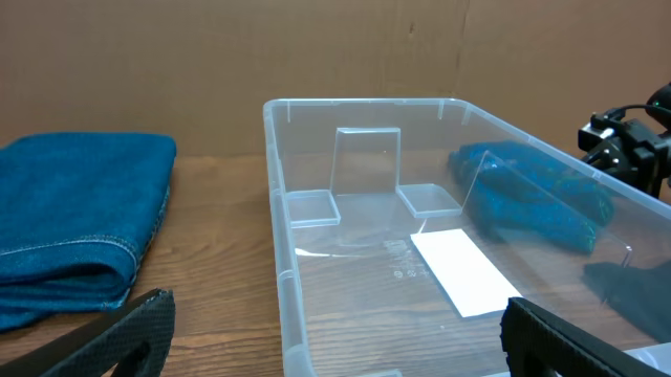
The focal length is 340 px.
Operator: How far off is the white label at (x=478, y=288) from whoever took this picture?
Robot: Around 341 millimeters
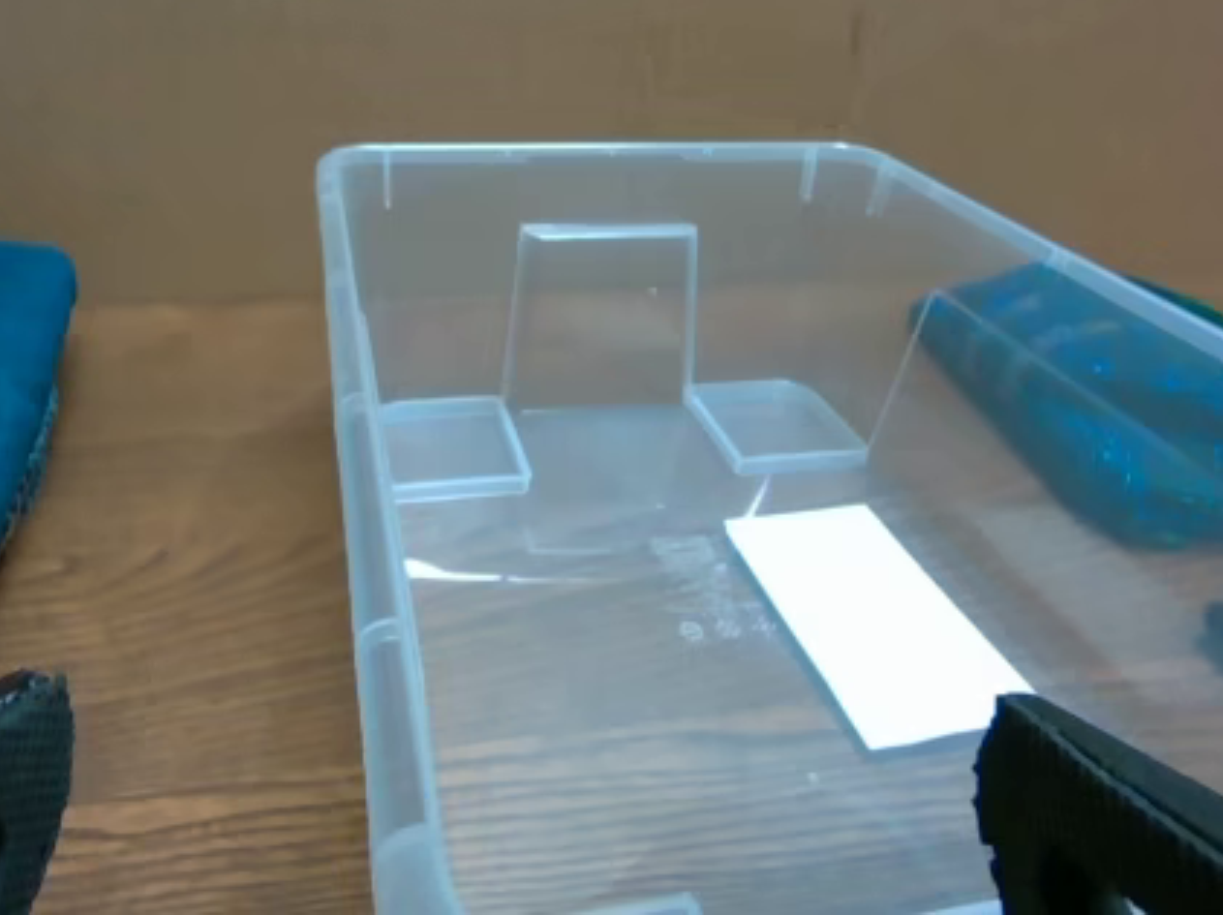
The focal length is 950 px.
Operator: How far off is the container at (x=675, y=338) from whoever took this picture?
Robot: Around 486 millimeters
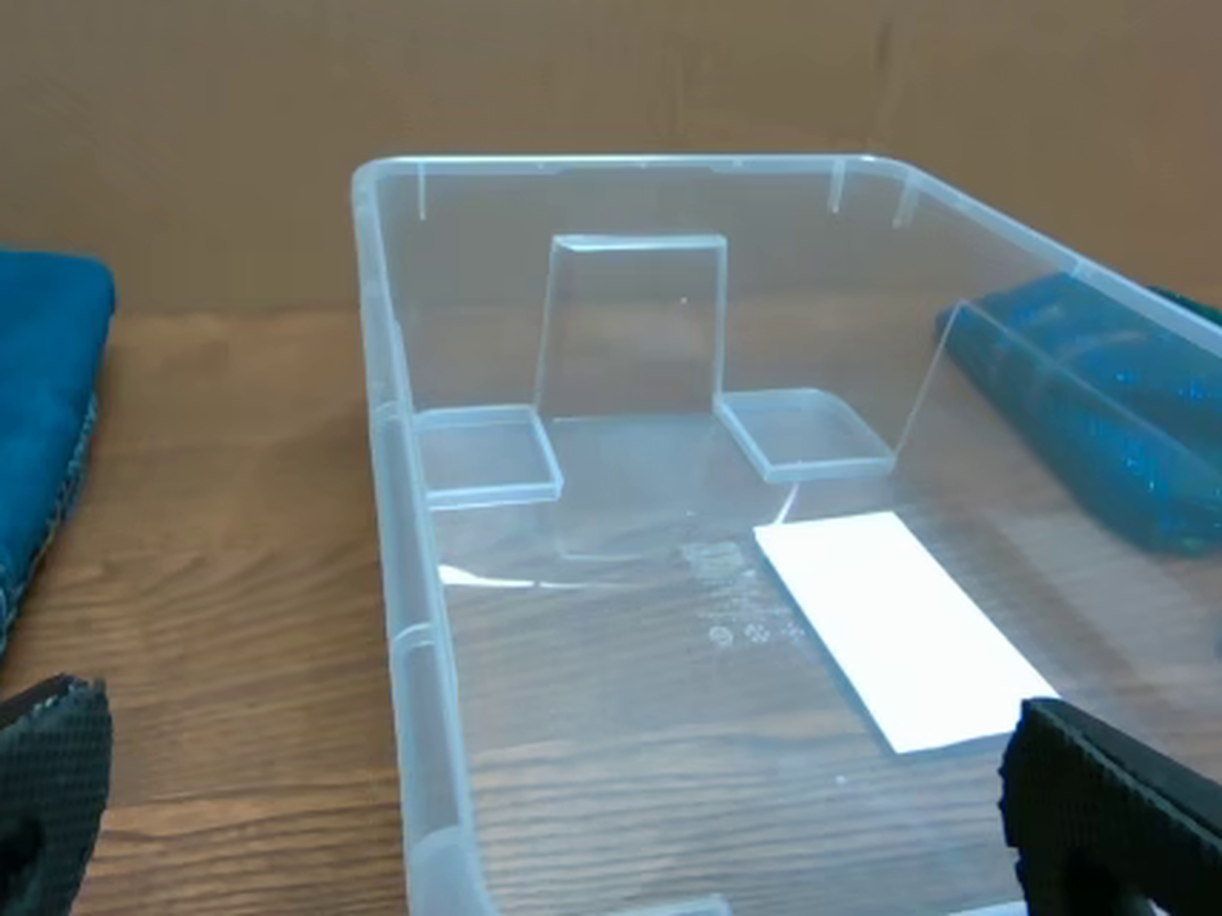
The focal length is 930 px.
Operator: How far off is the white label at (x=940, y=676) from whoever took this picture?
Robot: Around 340 millimeters
